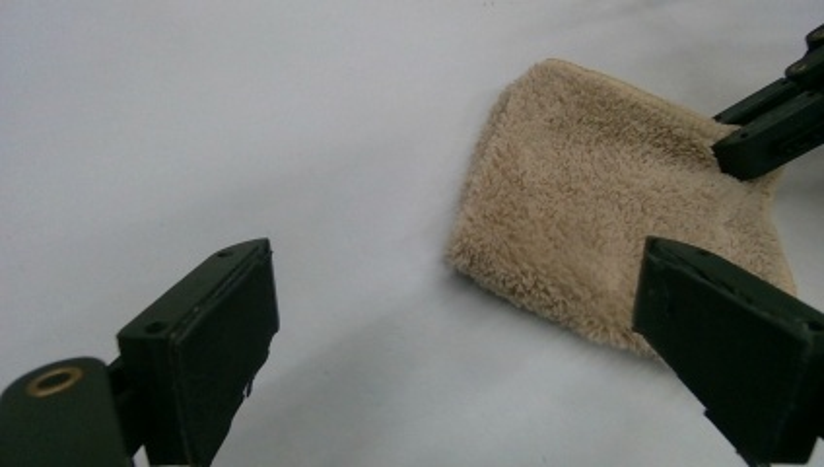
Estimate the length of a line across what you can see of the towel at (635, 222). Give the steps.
Actual size ≈ 14.8 cm
Edges: (470, 156), (795, 286)
Size in the image = √((795 - 470)² + (286 - 156)²) = 350 px
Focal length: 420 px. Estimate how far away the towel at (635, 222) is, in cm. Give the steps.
Depth = focal length · actual size / size in the image = 420 · 14.8 / 350 = 17.8 cm
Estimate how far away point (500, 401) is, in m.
0.138
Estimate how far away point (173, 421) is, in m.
0.062
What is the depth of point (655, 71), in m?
0.267
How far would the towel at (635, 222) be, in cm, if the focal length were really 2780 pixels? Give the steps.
Depth = focal length · actual size / size in the image = 2780 · 14.8 / 350 = 117.6 cm
